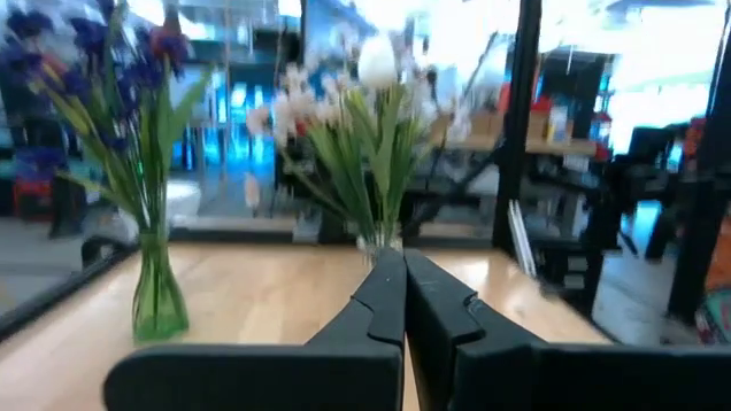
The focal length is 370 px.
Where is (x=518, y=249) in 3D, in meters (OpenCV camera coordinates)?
(0.303, 0.087, 0.729)

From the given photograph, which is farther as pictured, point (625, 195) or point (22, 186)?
point (22, 186)

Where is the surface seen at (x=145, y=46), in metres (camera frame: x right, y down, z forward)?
(-0.222, -0.161, 0.375)

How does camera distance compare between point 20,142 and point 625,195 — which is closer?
point 625,195

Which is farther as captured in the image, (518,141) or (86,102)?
(518,141)

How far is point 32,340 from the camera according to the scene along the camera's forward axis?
417 mm

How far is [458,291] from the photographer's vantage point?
3.02 inches

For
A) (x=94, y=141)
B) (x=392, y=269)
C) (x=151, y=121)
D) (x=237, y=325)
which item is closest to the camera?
(x=392, y=269)

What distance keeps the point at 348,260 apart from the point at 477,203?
0.400 m

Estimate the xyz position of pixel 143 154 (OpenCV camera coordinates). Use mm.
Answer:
(-237, -54, 396)

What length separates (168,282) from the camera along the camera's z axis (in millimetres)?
436

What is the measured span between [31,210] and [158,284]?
160.21 inches

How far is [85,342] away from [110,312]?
0.223 ft

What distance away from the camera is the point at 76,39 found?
0.333 meters

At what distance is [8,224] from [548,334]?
4.525m

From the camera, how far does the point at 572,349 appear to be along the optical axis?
0.036 meters

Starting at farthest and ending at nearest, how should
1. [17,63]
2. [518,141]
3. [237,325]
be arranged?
[518,141], [237,325], [17,63]

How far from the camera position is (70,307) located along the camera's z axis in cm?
48.9

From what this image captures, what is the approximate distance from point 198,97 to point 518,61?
0.583 metres

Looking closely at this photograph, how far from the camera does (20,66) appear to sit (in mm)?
303

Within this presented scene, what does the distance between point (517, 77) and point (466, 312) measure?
2.462 feet

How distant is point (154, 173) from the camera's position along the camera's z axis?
40.5 cm

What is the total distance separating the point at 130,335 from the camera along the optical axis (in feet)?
1.429
